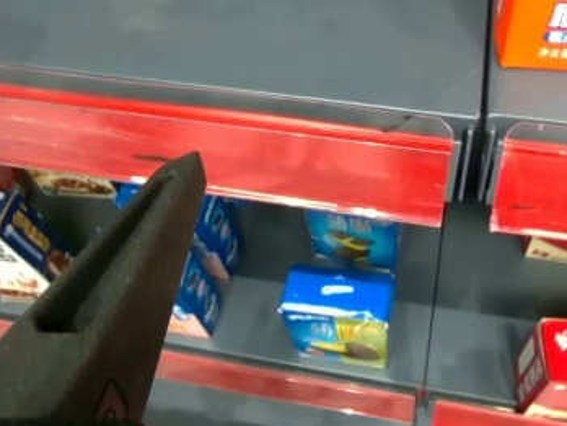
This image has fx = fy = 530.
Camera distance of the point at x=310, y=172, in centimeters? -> 23.5 cm
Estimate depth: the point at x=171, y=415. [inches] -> 26.5 in
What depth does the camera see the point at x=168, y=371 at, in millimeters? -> 652 mm
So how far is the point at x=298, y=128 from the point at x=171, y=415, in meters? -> 0.546 m
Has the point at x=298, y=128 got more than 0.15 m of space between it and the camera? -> yes
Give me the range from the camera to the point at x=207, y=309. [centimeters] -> 60.7 cm
